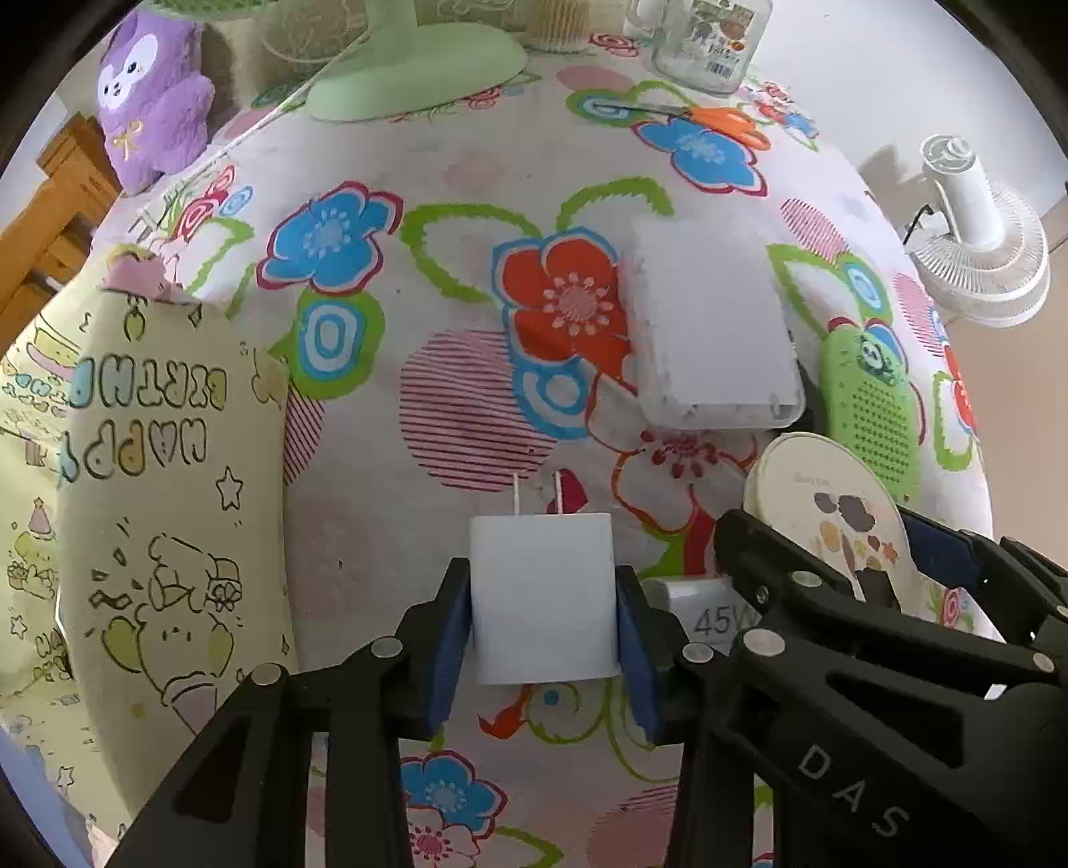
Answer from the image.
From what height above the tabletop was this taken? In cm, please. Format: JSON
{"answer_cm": 13.8}
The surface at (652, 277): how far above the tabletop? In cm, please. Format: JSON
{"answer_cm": 2.8}
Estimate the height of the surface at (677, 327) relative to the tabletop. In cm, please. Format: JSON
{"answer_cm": 2.8}
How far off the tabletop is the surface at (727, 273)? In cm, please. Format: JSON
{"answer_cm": 2.9}
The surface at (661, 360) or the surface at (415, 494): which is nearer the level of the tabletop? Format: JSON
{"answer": "surface at (415, 494)"}
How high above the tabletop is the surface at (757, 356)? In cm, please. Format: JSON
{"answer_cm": 2.9}
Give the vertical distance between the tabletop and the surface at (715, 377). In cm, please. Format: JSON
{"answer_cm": 2.8}
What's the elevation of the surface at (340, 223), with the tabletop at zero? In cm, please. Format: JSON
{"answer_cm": 0.0}
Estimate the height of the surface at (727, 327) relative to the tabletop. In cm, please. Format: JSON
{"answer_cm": 2.9}
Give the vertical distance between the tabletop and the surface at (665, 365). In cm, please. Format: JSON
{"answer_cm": 2.8}
